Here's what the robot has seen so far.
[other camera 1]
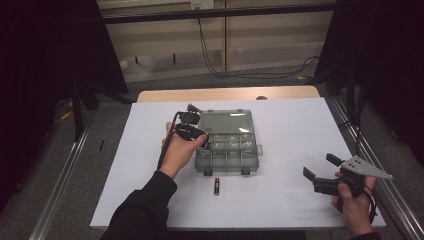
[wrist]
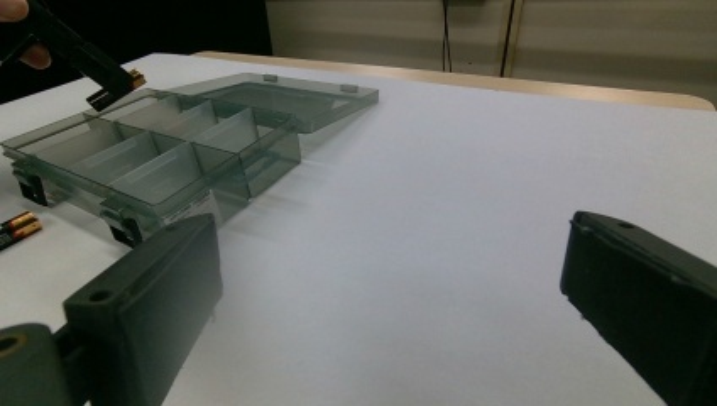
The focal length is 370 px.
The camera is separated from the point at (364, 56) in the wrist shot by 1609mm.
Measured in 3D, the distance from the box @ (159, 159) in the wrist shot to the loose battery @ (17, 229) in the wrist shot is 109mm.
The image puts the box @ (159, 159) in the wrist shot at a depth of 245mm.
